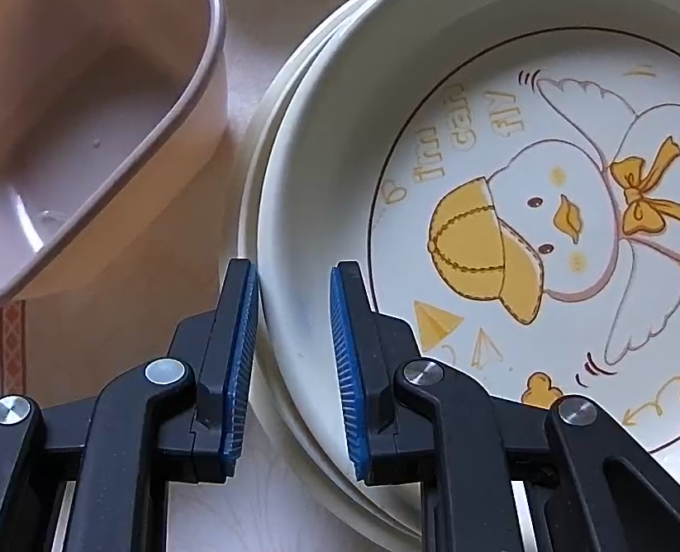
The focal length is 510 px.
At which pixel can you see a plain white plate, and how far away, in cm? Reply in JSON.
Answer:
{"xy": [294, 136], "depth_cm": 10.9}

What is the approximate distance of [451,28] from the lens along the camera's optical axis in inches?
5.18

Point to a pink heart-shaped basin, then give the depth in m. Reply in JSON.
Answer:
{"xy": [70, 112], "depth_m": 0.200}

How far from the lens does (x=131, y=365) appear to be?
6.83 inches

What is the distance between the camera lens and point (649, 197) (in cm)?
12.2

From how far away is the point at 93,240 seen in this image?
13.5 cm

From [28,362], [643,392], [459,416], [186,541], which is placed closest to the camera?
[459,416]

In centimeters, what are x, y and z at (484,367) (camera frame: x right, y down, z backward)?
(3.5, 2.4, -12.2)

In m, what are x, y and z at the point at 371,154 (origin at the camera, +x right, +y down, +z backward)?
(0.009, -0.032, -0.135)

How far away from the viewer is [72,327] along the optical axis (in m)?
0.18

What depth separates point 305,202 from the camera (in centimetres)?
11.8

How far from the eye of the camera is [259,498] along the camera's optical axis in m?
0.16

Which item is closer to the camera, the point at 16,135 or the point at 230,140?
the point at 230,140

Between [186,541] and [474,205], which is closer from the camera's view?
[474,205]

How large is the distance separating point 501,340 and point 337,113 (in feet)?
0.23

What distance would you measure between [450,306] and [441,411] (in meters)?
0.06

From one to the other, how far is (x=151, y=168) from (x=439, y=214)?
0.08 meters

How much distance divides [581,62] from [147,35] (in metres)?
0.17

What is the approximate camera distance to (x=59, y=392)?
0.18 metres
